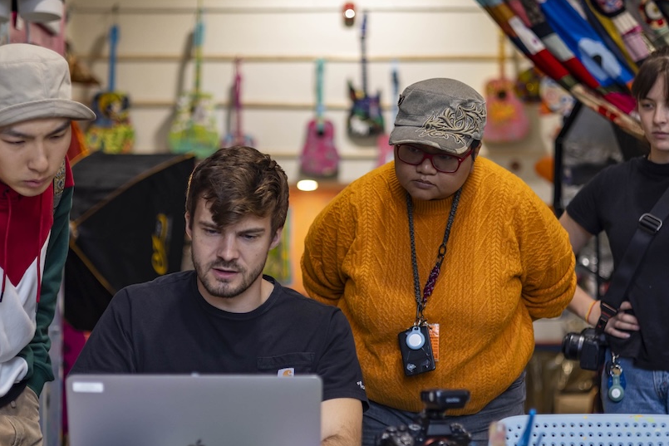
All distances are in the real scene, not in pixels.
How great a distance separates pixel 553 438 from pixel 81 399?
988 mm

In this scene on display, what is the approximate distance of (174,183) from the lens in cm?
426

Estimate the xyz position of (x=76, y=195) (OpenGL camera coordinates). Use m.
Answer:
(-1.02, 0.11, -4.09)

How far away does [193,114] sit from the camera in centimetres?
623

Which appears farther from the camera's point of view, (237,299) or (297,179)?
(297,179)

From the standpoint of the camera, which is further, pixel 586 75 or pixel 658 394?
pixel 586 75

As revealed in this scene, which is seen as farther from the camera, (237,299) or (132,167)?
(132,167)

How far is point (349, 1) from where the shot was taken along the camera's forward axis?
6.35m

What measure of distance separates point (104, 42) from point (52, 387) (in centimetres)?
308

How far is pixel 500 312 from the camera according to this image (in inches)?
94.2

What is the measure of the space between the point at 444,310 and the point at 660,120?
79cm

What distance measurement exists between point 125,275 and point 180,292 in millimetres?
1932

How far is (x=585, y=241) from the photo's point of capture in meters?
3.02

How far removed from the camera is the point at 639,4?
385 centimetres

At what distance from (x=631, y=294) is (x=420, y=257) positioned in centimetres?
64

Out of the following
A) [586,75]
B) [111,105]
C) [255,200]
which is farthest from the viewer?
[111,105]

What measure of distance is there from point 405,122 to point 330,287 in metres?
0.51

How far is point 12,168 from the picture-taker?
203 cm

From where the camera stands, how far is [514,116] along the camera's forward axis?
612 cm

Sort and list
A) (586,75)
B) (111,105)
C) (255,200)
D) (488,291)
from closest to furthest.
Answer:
(255,200), (488,291), (586,75), (111,105)

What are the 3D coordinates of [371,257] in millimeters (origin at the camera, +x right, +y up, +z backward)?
(88, -84, -2462)

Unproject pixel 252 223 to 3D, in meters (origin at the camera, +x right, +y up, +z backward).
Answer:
(-0.16, 0.00, -2.01)

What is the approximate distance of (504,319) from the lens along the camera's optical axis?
2407 millimetres
